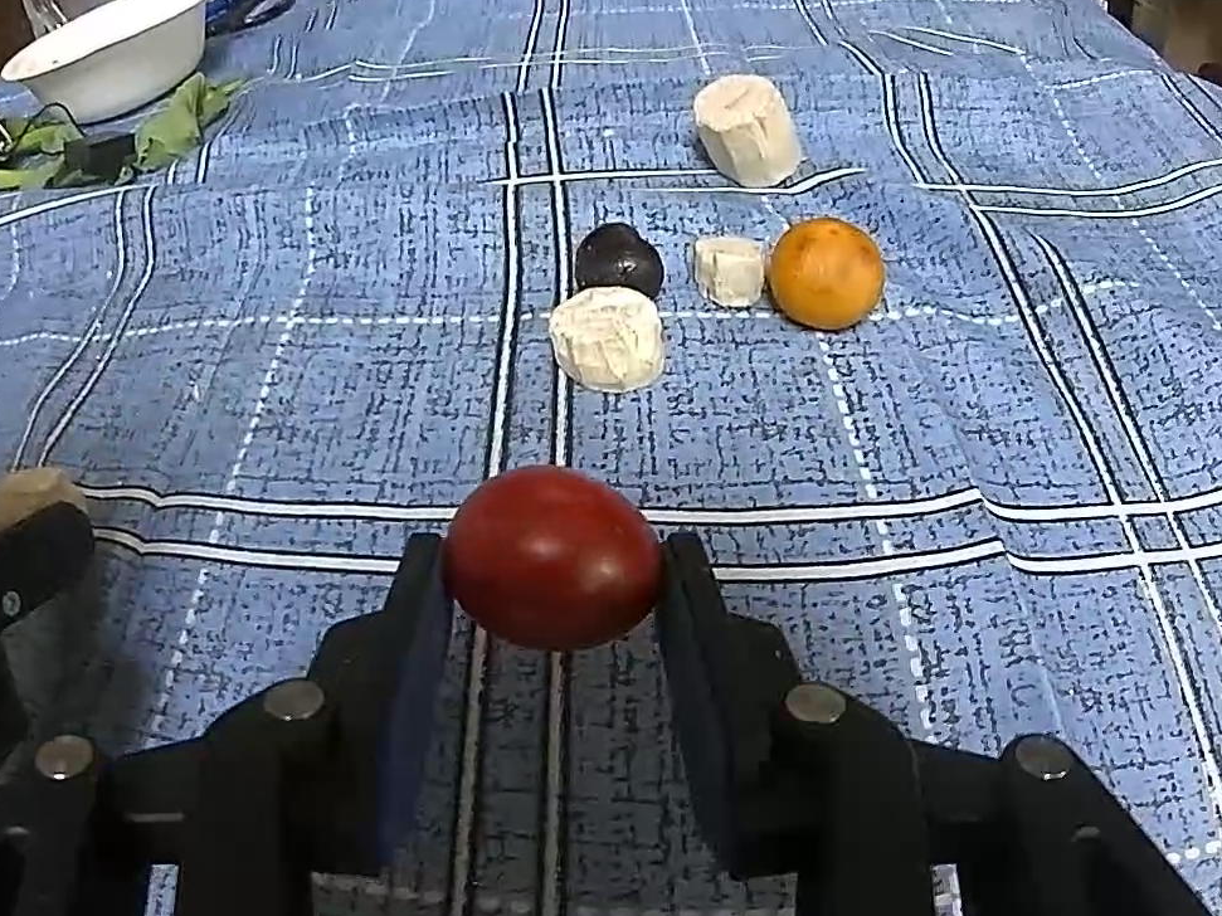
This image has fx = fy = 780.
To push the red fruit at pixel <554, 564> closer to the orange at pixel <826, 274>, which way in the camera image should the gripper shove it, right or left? Right.
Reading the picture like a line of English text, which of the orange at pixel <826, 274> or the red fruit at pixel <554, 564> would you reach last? The orange.
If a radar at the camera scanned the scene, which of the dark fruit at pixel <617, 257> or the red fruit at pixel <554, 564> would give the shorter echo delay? The red fruit.
